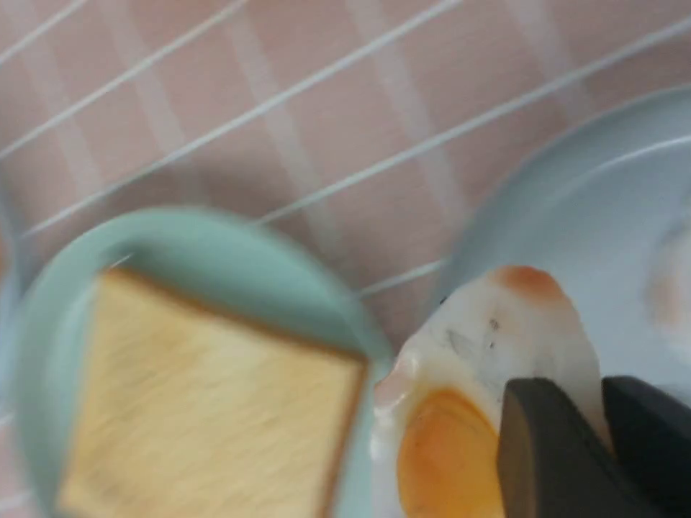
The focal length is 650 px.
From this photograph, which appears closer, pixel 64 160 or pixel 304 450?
pixel 304 450

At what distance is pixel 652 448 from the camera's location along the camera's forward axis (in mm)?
91

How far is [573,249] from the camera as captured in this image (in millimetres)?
207

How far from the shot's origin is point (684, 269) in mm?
192

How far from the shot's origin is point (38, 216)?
0.287 metres

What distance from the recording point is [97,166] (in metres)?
0.273

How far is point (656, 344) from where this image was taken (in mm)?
199

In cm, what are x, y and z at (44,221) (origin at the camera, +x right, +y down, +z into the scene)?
(-13.4, -1.7, 28.6)

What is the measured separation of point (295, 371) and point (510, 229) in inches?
3.37

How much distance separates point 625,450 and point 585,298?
0.369ft

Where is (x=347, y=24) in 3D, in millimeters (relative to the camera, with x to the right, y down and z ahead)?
(1, -82, 230)

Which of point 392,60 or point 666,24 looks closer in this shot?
point 666,24

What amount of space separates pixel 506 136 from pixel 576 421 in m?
0.135

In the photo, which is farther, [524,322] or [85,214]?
[85,214]

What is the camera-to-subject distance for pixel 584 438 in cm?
9.4

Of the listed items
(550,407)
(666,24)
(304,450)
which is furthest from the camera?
(304,450)

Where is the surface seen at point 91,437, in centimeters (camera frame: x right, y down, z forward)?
(-10.3, 7.3, 26.1)

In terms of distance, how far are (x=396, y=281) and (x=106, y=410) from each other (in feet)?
0.421

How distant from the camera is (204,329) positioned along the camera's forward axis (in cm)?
23.5

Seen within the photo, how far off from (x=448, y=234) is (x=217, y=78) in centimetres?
10.7

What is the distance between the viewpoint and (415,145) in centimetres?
22.5

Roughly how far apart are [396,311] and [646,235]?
0.081 m

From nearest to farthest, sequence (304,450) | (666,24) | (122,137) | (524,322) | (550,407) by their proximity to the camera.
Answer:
(550,407) < (524,322) < (666,24) < (304,450) < (122,137)
